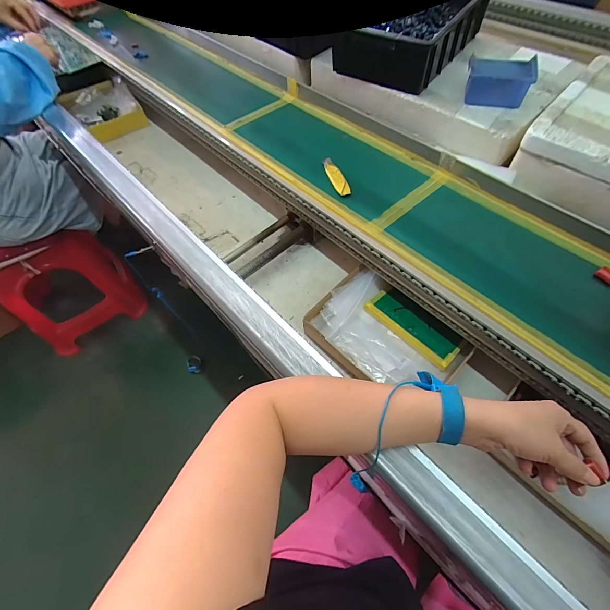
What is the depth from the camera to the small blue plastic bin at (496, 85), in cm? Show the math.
Edges: (467, 80), (536, 80)
True span across the view ≈ 11.9 cm
Apparent span = 536 - 467 = 69 px
Focal length ≈ 330 px
Distance = focal length × true span / apparent span = 330 × 11.9 / 69 = 56.9 cm
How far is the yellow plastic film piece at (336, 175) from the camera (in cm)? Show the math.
Edges: (325, 159), (347, 196)
True span across the view ≈ 7.3 cm
Apparent span = √((347 - 325)² + (196 - 159)²) = 43 px
Distance = focal length × true span / apparent span = 330 × 7.3 / 43 = 56.0 cm
